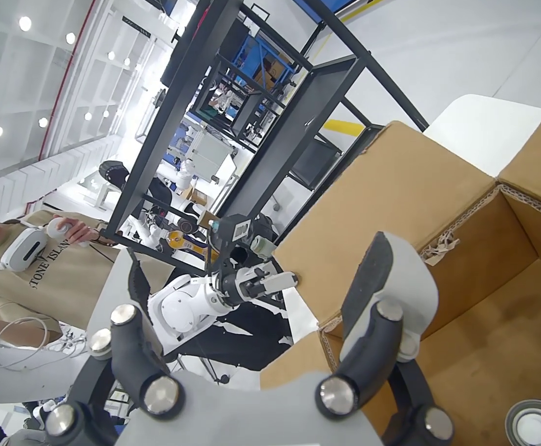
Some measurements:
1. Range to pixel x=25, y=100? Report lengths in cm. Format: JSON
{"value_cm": 329}
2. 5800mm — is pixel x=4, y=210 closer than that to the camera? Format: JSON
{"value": true}
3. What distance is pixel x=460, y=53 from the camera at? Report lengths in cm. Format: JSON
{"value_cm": 129}
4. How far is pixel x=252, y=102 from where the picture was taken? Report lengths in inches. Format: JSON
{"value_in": 63}
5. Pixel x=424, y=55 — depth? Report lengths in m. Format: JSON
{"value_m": 1.53}
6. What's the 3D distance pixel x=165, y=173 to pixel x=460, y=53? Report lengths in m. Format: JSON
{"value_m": 1.86}
